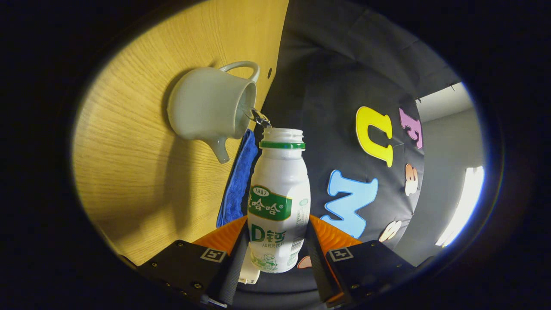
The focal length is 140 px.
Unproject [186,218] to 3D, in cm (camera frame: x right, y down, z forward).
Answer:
(-11.2, 8.6, 12.9)

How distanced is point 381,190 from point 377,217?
147 mm

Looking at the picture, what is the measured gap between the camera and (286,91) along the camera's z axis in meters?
0.498

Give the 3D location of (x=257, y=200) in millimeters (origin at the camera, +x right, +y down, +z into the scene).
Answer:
(-14, 36, 97)

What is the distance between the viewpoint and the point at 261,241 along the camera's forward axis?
0.101 m

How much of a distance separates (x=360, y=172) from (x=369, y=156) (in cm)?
9.5

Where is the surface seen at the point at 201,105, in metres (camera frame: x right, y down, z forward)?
(-0.042, -0.033, 0.063)

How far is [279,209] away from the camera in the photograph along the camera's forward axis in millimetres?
92

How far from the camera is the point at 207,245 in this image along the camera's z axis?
74 mm

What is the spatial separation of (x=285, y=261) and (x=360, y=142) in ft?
1.700

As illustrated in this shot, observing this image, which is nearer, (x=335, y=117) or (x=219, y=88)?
(x=219, y=88)

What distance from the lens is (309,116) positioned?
18.66 inches

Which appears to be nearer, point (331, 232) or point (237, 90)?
point (237, 90)

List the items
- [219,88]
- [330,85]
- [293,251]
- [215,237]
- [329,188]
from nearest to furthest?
1. [219,88]
2. [215,237]
3. [293,251]
4. [329,188]
5. [330,85]

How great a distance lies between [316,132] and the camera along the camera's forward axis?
0.463 metres

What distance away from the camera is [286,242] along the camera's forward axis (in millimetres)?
100

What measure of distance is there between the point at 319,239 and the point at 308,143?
39.7 centimetres

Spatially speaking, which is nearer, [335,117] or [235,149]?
[235,149]

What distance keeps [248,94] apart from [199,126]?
0.173 ft

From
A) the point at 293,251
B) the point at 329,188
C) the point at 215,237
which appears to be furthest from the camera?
the point at 329,188

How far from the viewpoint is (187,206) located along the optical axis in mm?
133

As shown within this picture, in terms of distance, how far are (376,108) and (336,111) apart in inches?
10.56

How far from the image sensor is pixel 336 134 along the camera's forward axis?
18.26 inches
